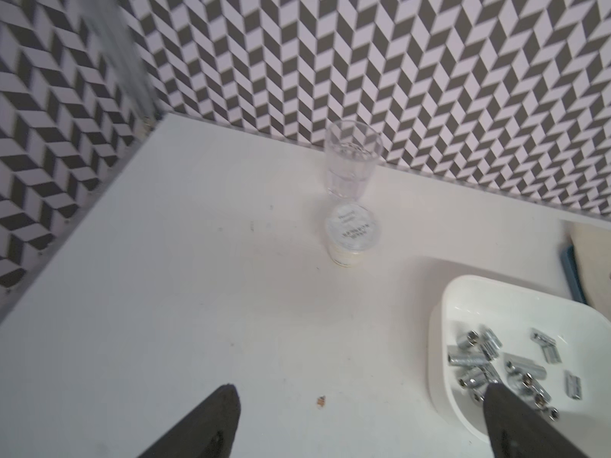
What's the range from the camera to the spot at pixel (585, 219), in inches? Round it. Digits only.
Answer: 18
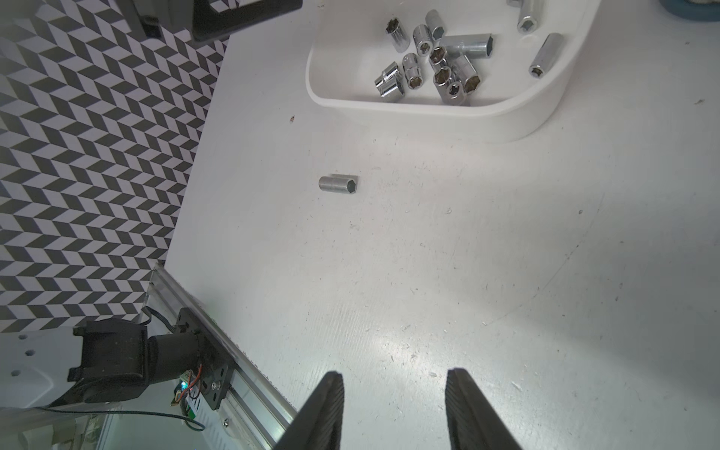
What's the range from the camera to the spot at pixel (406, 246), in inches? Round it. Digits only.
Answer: 9
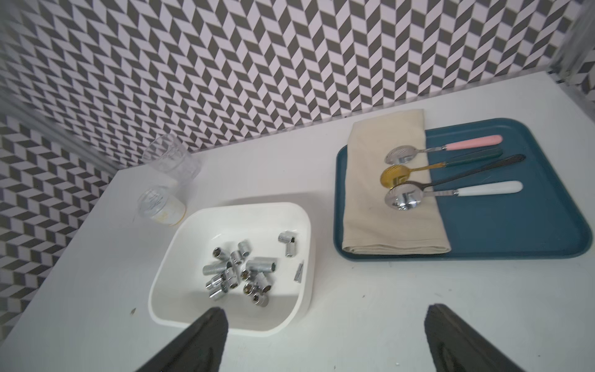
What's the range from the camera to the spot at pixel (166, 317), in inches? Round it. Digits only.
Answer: 11
